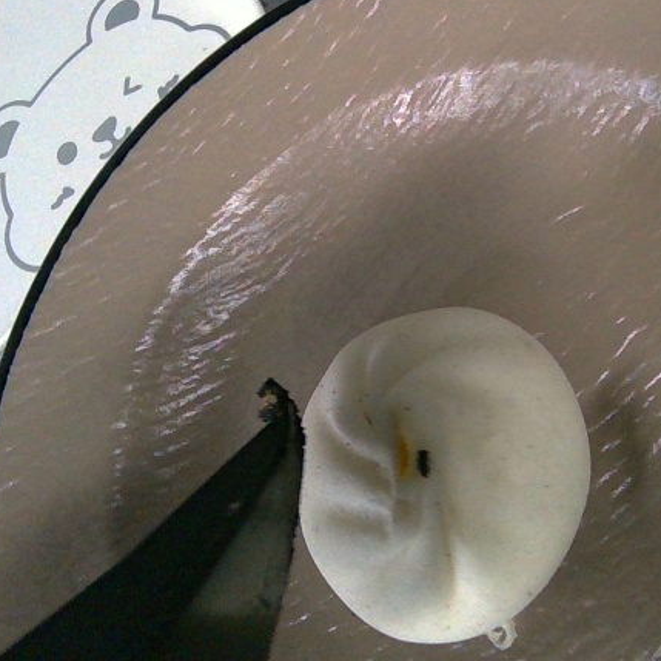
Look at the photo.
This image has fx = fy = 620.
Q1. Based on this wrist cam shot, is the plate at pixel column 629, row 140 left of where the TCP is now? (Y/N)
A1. N.

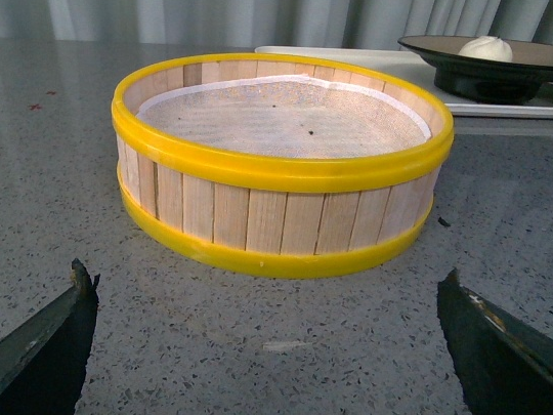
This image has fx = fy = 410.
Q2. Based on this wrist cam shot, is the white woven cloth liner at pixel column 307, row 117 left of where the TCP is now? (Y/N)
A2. N.

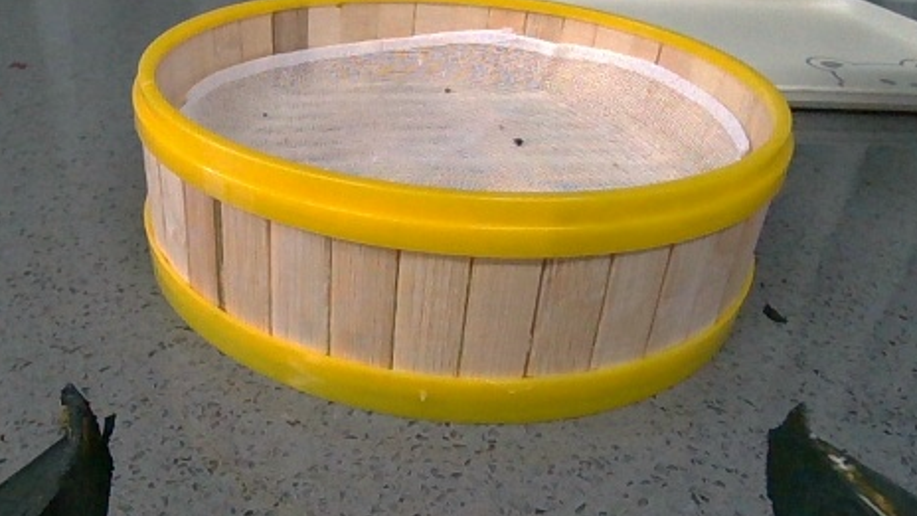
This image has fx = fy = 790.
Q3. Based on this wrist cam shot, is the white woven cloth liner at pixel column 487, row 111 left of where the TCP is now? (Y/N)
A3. N.

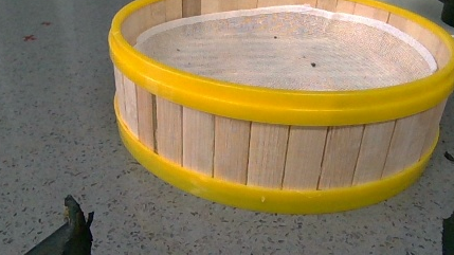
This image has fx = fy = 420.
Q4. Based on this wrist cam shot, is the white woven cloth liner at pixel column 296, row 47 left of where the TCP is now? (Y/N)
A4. N.

